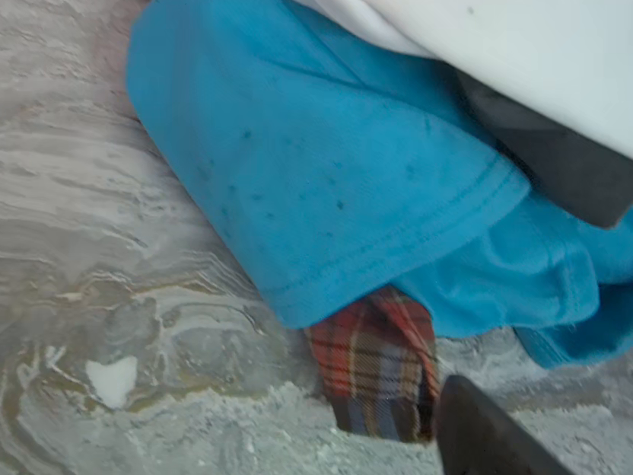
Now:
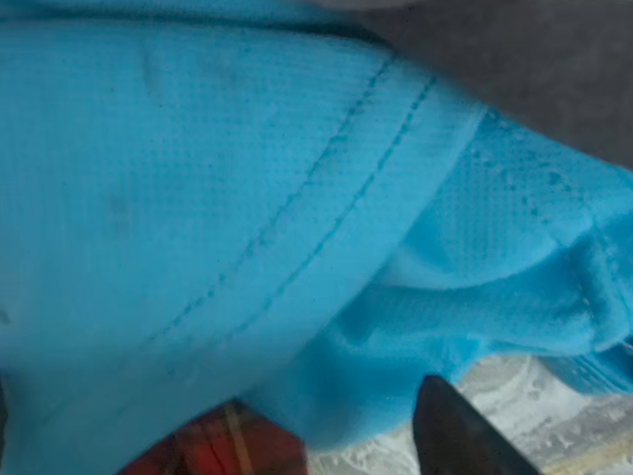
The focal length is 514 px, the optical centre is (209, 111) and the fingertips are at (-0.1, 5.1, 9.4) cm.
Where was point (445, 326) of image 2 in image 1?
[491, 292]
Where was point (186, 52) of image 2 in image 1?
[438, 124]
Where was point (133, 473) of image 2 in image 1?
[343, 314]
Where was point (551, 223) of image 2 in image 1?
[548, 248]
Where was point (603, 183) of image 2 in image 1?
[571, 236]
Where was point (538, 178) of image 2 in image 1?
[545, 227]
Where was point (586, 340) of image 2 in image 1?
[555, 313]
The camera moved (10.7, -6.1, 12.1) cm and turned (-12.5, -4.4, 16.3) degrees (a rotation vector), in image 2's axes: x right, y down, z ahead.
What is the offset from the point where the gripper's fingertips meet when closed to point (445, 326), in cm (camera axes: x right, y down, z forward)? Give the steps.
Match in image 1: (491, 292)
Lens distortion: small
With the camera's turn undone = (491, 292) rotated by (12.5, 4.4, -16.3) degrees = (558, 89)
Shift in y = 89 - 326 = -237 px
Pixels from centre = 89 - 111 = -22 px
Depth = (focal length * move down - pixels from centre * move ahead) / shift = (514 * (-6.1) - (-22) * 12.1) / (-237) = (-3135.4 - (-266.2)) / (-237) = -2869.2 / (-237) = 12.1 cm
Right of the camera: about 5.6 cm
Down from the camera: about 4.7 cm
Offset = (right, down, depth) - fingertips = (5.6, 4.7, 12.1) - (-0.1, 5.1, 9.4) = (5.7, -0.4, 2.7) cm
If I closed now, would that point be between the fingertips? no
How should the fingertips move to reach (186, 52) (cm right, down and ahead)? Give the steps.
Match in image 1: (438, 124)
Lens distortion: small
With the camera's turn undone = (438, 124) rotated by (12.5, 4.4, -16.3) degrees = (473, -66)
Shift in x = 473 - 186 = 287 px
Pixels from centre = 473 - 209 = 264 px
Depth = (focal length * move right - pixels from centre * move ahead) / shift = (514 * 10.7 - 264 * 12.1) / 287 = (5499.8 - 3194.4) / 287 = 2305.4 / 287 = 8.0 cm
Right of the camera = (x - centre x) * depth / focal length = (186 - 209) * 8.0 / 514 = -0.4 cm
Down from the camera = (y - centre y) * depth / focal length = (52 - 111) * 8.0 / 514 = -0.9 cm
Offset = (right, down, depth) - fingertips = (-0.4, -0.9, 8.0) - (-0.1, 5.1, 9.4) = (-0.3, -6.0, -1.4) cm
If I closed now, would that point be between the fingertips? no
